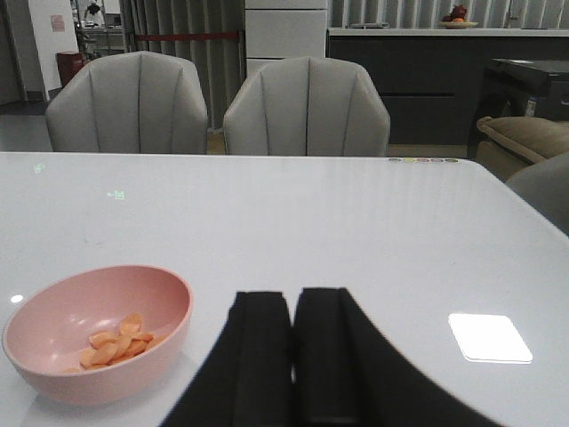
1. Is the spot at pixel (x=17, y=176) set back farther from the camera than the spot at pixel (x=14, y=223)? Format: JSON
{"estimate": true}
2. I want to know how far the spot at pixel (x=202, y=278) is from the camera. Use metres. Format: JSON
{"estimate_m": 0.489}
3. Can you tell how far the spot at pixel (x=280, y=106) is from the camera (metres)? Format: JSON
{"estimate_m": 1.320}
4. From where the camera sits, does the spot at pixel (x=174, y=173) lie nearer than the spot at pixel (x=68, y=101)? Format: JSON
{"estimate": true}
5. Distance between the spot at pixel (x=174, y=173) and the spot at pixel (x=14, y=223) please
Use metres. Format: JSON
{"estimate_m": 0.279}
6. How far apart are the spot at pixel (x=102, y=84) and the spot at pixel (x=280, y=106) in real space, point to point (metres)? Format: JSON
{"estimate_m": 0.556}
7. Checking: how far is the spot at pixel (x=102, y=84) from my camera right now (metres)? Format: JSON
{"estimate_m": 1.363}
